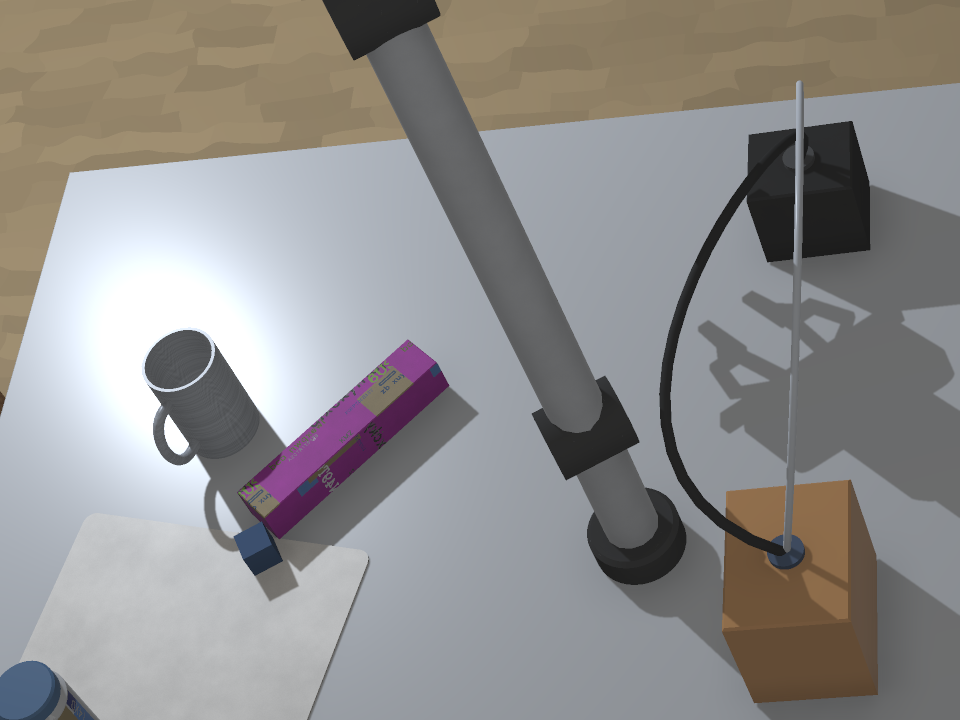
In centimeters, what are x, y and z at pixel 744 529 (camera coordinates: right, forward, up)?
(20.0, 188.3, -12.8)

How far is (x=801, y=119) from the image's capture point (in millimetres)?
1902

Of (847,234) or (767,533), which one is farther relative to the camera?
(847,234)

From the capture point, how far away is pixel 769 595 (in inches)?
74.41

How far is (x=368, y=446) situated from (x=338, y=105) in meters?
1.285

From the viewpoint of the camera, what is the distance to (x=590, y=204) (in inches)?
91.83

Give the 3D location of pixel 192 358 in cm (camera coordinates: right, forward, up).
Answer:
(-26.2, 227.6, 0.1)

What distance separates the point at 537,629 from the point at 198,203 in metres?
0.649

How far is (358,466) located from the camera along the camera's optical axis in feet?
7.312

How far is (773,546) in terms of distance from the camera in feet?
6.216

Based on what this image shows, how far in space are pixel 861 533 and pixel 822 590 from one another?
3.67 inches

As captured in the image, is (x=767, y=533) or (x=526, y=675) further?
(x=526, y=675)

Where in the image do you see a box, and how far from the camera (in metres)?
(343,438), 2.206 metres

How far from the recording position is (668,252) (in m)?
2.271

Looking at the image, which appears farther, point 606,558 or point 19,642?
point 19,642

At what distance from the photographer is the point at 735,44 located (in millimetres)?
3276

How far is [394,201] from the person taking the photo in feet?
7.906

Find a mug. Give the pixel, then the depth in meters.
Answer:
[198,396], 2.215 meters

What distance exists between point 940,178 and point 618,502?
46.6 cm
